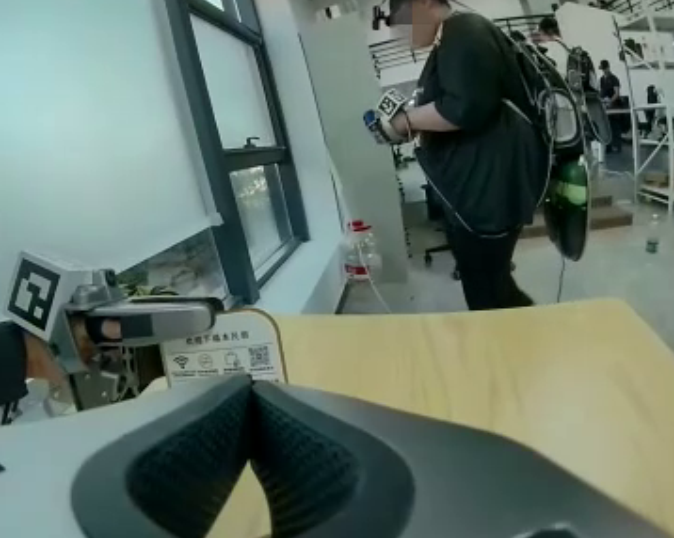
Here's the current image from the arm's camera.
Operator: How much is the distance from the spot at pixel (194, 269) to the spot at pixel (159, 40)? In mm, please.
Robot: Best guess: 1010 millimetres.
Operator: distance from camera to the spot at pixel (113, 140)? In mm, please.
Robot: The spot at pixel (113, 140) sits about 645 millimetres away.
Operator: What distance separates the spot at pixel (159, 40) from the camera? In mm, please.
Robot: Approximately 787 millimetres.
